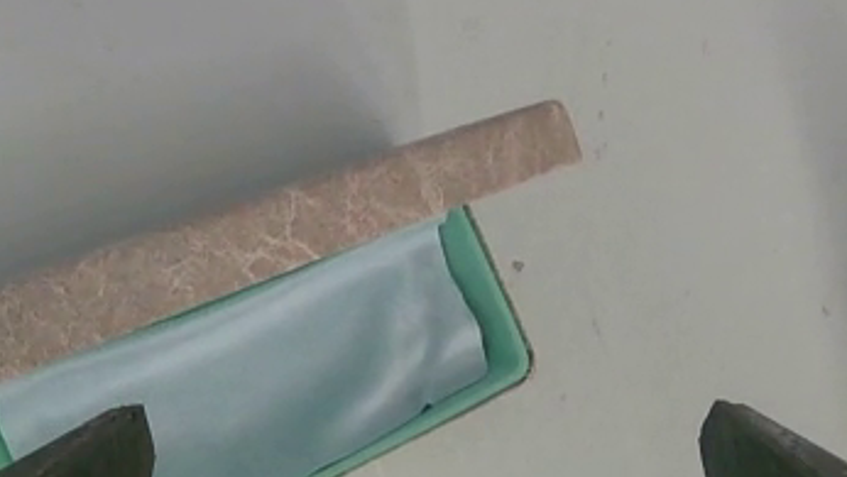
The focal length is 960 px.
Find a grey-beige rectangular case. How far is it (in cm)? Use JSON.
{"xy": [255, 245], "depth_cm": 19.8}
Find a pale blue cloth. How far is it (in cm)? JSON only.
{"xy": [268, 392], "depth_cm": 27.6}
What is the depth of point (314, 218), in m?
0.204
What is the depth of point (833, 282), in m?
0.389
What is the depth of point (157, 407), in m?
0.260
